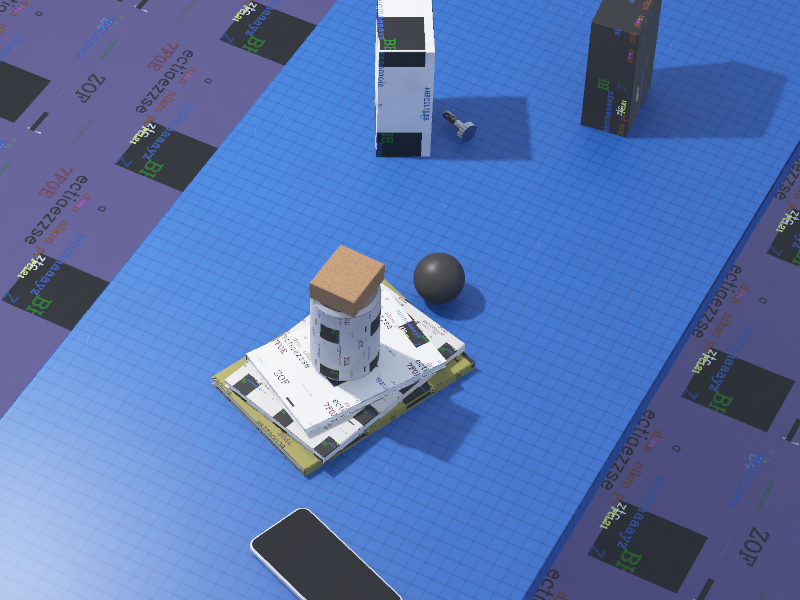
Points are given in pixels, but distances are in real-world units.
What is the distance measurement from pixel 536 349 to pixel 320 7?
163.7 cm

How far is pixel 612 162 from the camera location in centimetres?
312.8

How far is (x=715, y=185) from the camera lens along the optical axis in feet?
10.197

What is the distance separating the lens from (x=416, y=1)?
120.17 inches

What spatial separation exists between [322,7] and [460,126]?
4.486ft

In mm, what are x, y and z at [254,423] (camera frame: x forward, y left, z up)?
(2860, 154, -131)

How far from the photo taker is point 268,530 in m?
2.760

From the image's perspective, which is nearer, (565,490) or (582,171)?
(565,490)

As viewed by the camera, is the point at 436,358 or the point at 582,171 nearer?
the point at 436,358

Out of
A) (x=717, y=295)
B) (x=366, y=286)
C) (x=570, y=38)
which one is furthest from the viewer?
(x=717, y=295)

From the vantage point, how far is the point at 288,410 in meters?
2.844

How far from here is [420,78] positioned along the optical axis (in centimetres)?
303.0

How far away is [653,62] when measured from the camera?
10.435 feet

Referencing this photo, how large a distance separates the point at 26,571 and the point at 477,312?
58.3 cm

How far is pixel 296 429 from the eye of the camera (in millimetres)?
2830

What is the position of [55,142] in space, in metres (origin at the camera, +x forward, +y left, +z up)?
(4.242, 0.540, 0.247)

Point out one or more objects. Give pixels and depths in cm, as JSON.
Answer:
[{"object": "box", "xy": [619, 63], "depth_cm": 307.3}]

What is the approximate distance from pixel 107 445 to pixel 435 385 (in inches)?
13.92
